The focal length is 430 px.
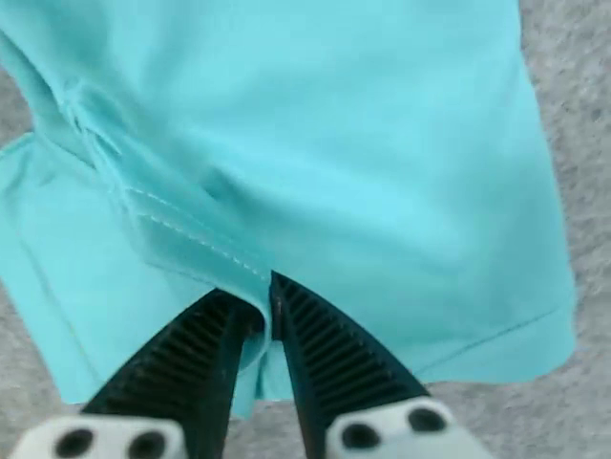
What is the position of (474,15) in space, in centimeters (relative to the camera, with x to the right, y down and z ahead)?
(4.9, -5.8, 12.2)

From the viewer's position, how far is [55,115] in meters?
0.135

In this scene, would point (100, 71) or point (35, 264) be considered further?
point (35, 264)

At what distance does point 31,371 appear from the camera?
7.61 inches

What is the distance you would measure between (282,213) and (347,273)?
0.033 m

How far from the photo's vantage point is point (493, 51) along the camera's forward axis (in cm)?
12.6

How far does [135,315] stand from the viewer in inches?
6.72

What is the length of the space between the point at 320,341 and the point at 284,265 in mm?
55

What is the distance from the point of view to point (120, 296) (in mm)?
167

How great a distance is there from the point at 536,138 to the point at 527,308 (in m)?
0.066

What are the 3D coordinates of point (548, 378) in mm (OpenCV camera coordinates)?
(112, 69, 197)

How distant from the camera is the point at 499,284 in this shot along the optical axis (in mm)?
159

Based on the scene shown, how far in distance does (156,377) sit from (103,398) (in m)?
0.010

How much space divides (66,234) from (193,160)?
2.31 inches

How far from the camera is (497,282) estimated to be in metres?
0.159

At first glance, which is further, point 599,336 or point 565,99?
point 599,336

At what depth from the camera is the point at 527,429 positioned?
21.2 cm

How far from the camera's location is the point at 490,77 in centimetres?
12.8

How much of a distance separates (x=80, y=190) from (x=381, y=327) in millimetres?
119

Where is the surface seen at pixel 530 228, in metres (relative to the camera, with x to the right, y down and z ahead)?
(0.080, 0.001, 0.151)

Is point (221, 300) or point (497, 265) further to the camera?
point (497, 265)
